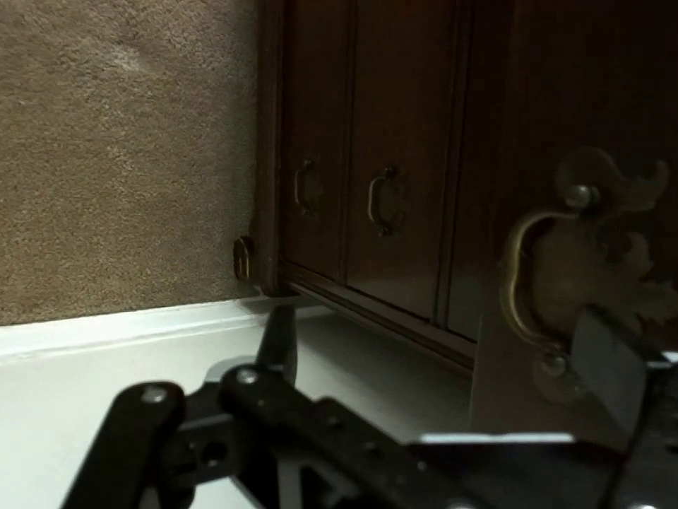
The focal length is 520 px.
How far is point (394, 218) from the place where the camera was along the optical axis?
53.8 centimetres

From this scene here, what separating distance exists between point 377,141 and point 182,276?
417 mm

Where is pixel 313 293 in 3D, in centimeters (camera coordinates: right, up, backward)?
(-3.4, -5.2, -69.2)

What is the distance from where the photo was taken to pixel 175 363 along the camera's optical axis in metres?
0.660

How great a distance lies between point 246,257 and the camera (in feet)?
2.706

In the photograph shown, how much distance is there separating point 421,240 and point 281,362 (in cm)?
39.3

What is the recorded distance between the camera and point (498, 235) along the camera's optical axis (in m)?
0.230

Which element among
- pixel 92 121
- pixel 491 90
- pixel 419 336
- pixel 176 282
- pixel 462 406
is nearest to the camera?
pixel 491 90

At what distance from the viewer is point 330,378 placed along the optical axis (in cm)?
64.1

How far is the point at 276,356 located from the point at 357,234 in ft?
1.566

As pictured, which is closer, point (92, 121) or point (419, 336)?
point (419, 336)

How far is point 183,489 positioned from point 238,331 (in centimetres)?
68.1

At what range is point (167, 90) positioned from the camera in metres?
0.747

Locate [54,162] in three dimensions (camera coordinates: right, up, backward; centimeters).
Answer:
(-37.7, 12.2, -69.0)

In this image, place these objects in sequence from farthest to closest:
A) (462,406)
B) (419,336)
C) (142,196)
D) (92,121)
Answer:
(142,196) → (92,121) → (462,406) → (419,336)

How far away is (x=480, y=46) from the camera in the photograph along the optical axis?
0.427m

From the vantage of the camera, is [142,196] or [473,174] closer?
[473,174]

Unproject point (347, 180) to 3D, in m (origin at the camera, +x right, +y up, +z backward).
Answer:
(0.009, 0.087, -0.610)

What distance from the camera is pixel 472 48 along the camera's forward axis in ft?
1.432

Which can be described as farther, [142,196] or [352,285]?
[142,196]

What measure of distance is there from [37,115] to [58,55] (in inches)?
3.22

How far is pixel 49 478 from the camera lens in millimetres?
432

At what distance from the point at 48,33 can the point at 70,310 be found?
0.368 metres
